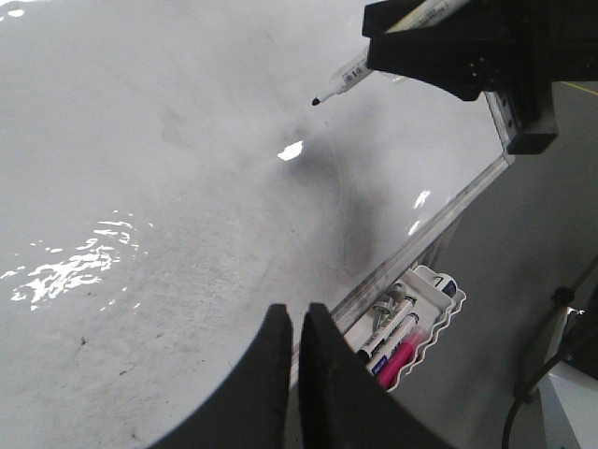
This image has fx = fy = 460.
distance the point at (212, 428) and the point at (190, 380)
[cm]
21.7 centimeters.
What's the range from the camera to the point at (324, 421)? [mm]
70 millimeters.
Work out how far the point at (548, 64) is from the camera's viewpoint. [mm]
251 millimeters.
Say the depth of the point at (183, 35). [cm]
29.2 centimeters.
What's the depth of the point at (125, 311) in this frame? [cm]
24.4 centimeters.
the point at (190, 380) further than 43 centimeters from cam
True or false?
False.
